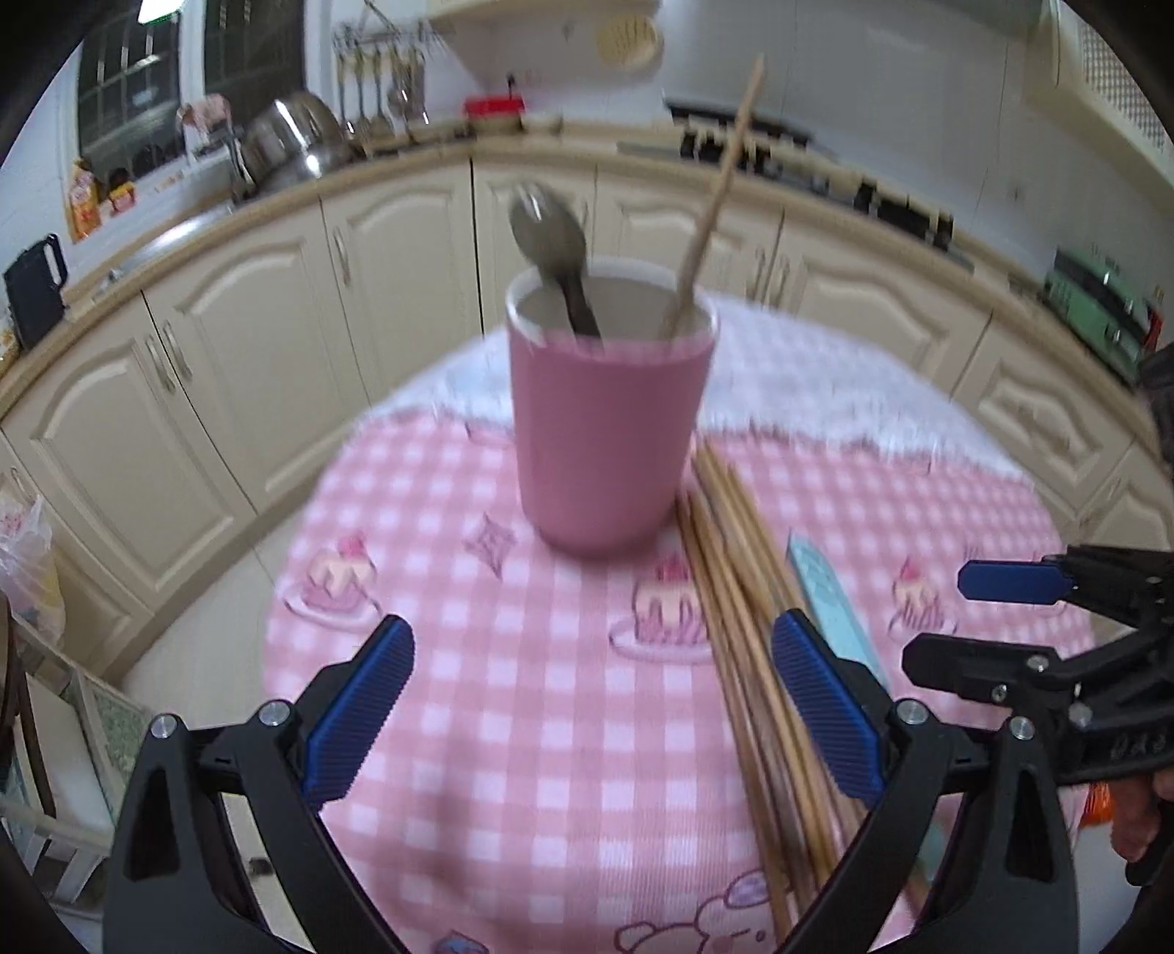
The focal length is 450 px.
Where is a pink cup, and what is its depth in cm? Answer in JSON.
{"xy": [605, 415], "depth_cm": 15.1}
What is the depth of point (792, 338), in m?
0.364
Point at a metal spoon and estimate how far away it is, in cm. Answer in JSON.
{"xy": [548, 233], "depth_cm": 16.5}
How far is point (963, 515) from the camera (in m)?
0.240
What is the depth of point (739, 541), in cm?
21.7
